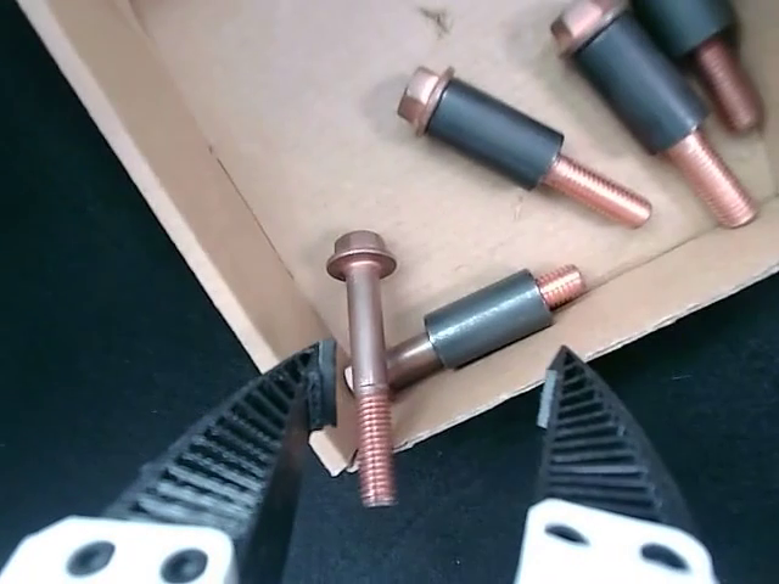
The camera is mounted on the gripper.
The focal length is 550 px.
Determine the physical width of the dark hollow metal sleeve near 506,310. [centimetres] 1.9 cm.
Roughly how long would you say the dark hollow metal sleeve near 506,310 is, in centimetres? 3.7 cm.
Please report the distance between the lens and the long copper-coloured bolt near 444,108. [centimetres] 16.2 cm.
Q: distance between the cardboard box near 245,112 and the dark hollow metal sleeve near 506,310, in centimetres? 10.5 cm.
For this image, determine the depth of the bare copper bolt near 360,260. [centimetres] 16.6 cm.
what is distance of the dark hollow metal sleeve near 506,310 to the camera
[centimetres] 17.2 cm.
